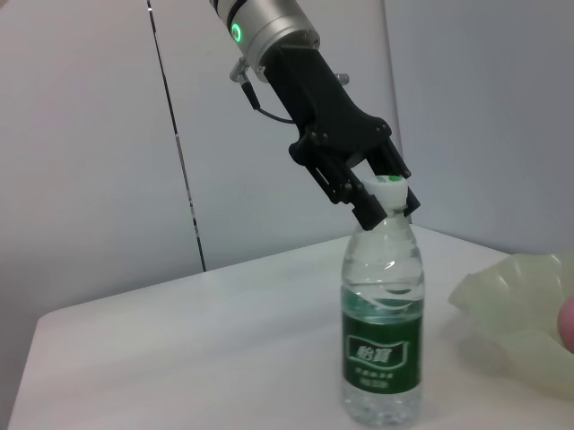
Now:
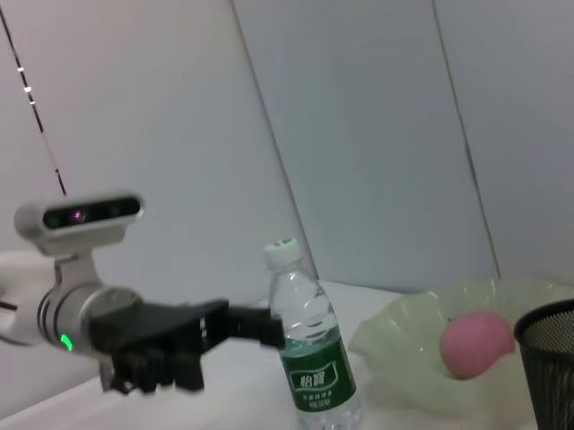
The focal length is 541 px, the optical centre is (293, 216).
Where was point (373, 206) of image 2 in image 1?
[496, 151]
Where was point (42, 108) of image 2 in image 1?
out of view
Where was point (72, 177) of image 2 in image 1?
[179, 74]
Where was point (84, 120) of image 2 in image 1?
[198, 15]
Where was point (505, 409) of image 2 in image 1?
out of view
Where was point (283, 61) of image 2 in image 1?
out of view
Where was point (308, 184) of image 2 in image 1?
[423, 118]
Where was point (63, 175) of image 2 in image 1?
[170, 70]
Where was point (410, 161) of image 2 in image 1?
[556, 103]
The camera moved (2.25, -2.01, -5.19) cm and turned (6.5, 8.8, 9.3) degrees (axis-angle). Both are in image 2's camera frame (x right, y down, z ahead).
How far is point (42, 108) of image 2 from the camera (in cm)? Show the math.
In image 1: out of view, so can't triangulate
Estimated depth ≈ 82.3 cm
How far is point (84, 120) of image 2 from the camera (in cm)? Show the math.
In image 1: (198, 15)
Lens distortion: small
With the camera's turn undone = (198, 15) rotated by (-6.5, -8.8, -9.3) degrees = (87, 100)
Parallax in y = 100 − 120 = -20 px
Pixels from centre = 100 − 216 = -116 px
Depth = (focal length × move down − pixels from centre × move ahead) ÷ parallax = (541 × (-2.01) − (-116) × (-5.19)) ÷ (-20) = (-1087.41 − 602.04) ÷ (-20) = -1689.45 ÷ (-20) = 84.5 cm
